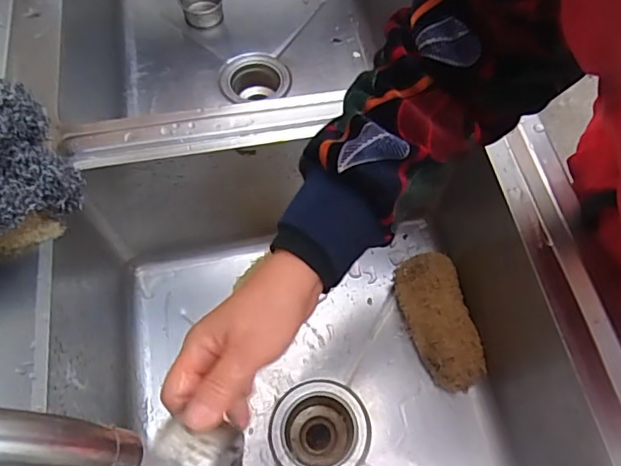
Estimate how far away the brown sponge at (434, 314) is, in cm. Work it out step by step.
Endpoints: (415, 254), (463, 392)
True span: about 17.7 cm
Span in pixels = sqrt((463 - 415)^2 + (392 - 254)^2) = 146 px
Focal length: about 530 px
Depth = focal length * true span / span in pixels = 530 * 17.7 / 146 = 64.3 cm
